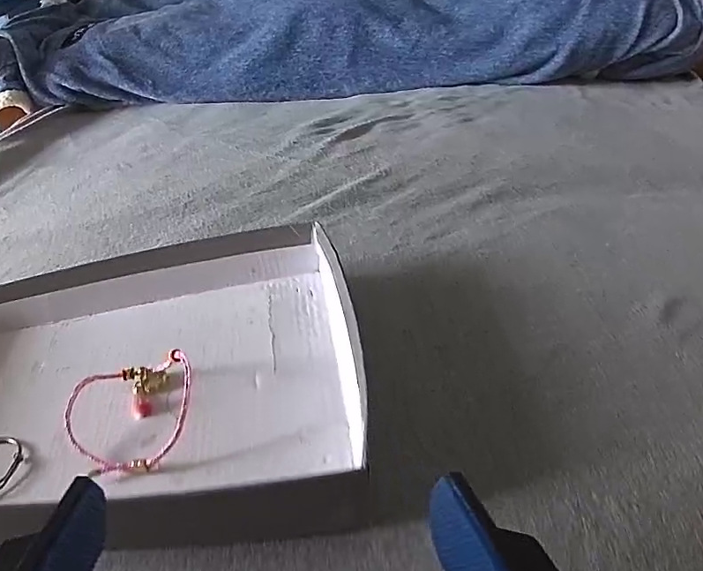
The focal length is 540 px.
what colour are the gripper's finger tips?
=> blue
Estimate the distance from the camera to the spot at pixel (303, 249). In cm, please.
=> About 33.5 cm from the camera.
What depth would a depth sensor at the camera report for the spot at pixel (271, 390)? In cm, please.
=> It's about 25.9 cm away.
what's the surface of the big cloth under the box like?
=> soft and slightly wrinkled
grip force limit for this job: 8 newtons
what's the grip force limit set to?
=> the grip force limit is 8 newtons.
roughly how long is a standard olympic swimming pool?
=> an olympic swimming pool is 50 metres long.
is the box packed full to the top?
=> no, it's mostly empty.
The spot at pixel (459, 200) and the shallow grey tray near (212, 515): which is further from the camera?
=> The spot at pixel (459, 200) is farther.
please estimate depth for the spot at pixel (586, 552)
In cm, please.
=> 17.2 cm or so.
